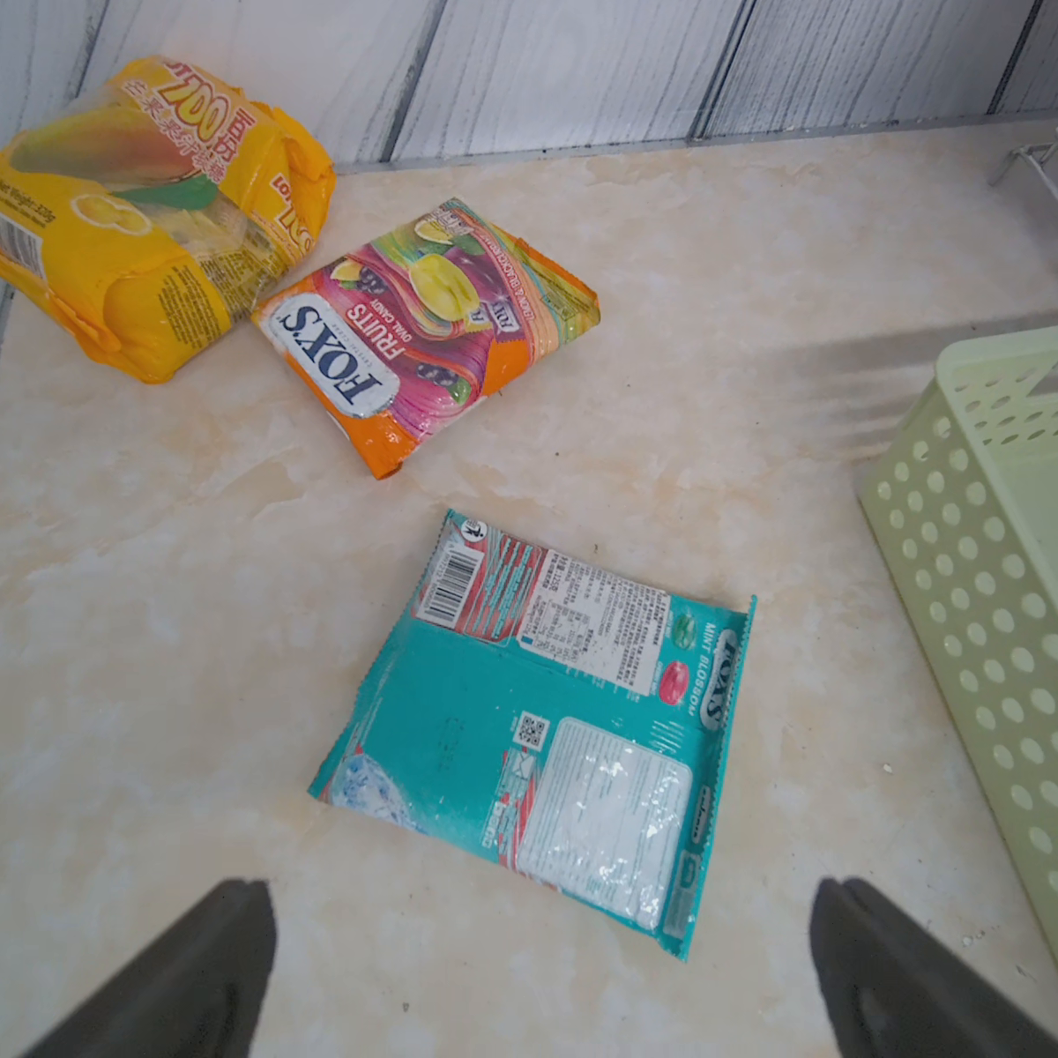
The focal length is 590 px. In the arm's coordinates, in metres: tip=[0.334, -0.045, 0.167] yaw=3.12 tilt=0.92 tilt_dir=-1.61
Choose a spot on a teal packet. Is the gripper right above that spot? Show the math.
Teal packet: pixel (536, 736)
Spot straight below the gripper: (513, 879)
Offset right in the picture ≈ 0.009 m
Offset up in the picture ≈ 0.049 m
Picture right, in the arm's axes = (cos(yaw), sin(yaw)) = (cos(3.12), sin(3.12)) = (-1.000, 0.022)
Picture up, in the arm's axes = (-sin(yaw), cos(yaw)) = (-0.022, -1.000)
Move = offset right × picture right + offset up × picture up = 0.009 × (-1.000, 0.022) + 0.049 × (-0.022, -1.000) = (-0.010, -0.049) m
Goal = tip + move = (0.334, -0.045) + (-0.010, -0.049) = (0.324, -0.094) m
Length of the move = √((-0.010)² + (-0.049)²) = 0.050 m
Lined up (within 0.02 m)? 0.050 ≥ 0.02, so no
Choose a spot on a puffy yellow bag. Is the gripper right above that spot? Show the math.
Puffy yellow bag: pixel (148, 207)
Spot straight below the gripper: (513, 879)
Offset right in the picture ≈ -0.193 m
Offset up in the picture ≈ 0.293 m
Picture right, in the arm's axes = (cos(yaw), sin(yaw)) = (cos(3.12), sin(3.12)) = (-1.000, 0.022)
Picture up, in the arm's axes = (-sin(yaw), cos(yaw)) = (-0.022, -1.000)
Move = offset right × picture right + offset up × picture up = -0.193 × (-1.000, 0.022) + 0.293 × (-0.022, -1.000) = (0.187, -0.297) m
Goal = tip + move = (0.334, -0.045) + (0.187, -0.297) = (0.521, -0.342) m
Length of the move = √(0.187² + (-0.297)²) = 0.351 m
Lined up (within 0.02 m)? 0.351 ≥ 0.02, so no
